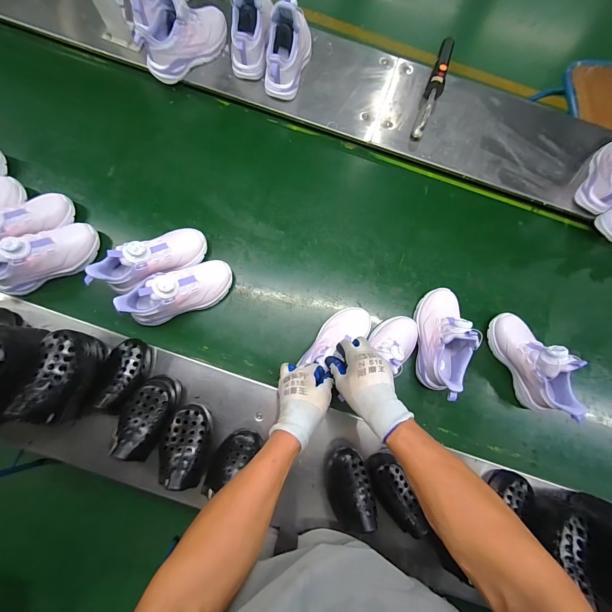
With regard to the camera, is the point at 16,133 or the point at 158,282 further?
the point at 16,133

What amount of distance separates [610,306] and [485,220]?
32.9cm

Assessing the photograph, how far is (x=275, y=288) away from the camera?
0.628m

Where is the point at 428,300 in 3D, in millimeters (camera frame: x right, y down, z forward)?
(260, -11, 619)

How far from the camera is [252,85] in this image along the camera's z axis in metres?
0.683

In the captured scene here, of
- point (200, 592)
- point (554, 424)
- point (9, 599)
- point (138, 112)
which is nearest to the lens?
point (200, 592)

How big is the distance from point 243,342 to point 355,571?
1.333ft

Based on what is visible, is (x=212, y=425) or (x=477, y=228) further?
(x=477, y=228)

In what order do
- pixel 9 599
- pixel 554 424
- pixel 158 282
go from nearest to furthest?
pixel 158 282, pixel 554 424, pixel 9 599

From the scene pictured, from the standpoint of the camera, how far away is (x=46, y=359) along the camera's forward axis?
446mm

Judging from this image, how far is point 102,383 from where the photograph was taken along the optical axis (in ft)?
1.829

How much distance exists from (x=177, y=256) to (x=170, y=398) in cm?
26.4

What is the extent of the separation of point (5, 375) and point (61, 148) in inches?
21.10

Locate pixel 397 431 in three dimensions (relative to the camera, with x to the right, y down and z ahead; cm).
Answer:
(12.3, 16.8, 39.4)

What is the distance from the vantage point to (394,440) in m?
0.389

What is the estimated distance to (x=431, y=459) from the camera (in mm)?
356

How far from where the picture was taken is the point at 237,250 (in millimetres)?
636

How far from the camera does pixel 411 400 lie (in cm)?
61.7

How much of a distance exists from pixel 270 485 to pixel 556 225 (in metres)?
0.835

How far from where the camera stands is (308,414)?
17.06 inches

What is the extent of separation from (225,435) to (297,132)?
67.7 centimetres

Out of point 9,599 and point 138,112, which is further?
point 9,599

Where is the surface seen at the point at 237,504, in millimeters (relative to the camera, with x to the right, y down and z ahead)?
(-79, 231, 342)
